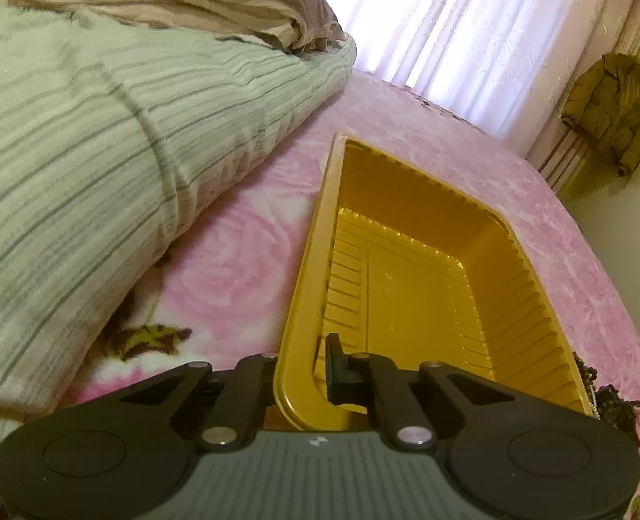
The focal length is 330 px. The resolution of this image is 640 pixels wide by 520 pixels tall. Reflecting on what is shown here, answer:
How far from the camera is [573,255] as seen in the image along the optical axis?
0.588 meters

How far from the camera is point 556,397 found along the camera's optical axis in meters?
0.169

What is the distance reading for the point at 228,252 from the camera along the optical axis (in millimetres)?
233

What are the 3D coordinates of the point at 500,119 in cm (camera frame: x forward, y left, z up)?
(164.6, -107.5, 83.7)

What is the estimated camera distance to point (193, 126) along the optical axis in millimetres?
179

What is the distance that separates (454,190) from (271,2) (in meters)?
0.388

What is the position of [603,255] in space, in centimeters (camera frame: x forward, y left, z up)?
(146.7, -171.4, 2.8)

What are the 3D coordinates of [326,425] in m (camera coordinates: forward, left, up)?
(0.096, -0.002, -0.052)

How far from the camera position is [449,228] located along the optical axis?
31.9 centimetres

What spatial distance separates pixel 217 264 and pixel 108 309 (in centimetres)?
9.5

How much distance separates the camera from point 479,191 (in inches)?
24.09

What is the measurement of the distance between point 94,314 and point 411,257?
10.40 inches

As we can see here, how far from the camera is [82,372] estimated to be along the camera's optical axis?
0.128m

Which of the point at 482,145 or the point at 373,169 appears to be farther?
the point at 482,145

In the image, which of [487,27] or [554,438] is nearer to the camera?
[554,438]

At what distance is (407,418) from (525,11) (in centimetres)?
215.7

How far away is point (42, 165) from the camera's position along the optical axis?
0.095 m

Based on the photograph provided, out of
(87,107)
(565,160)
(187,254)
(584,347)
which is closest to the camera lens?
(87,107)

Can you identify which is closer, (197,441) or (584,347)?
(197,441)

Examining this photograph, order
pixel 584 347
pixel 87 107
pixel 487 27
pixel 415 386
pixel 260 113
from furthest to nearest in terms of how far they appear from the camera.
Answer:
pixel 487 27
pixel 584 347
pixel 260 113
pixel 87 107
pixel 415 386

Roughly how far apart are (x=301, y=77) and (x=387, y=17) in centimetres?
157.9

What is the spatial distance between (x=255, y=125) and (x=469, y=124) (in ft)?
3.910

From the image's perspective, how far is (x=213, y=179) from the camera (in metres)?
0.209
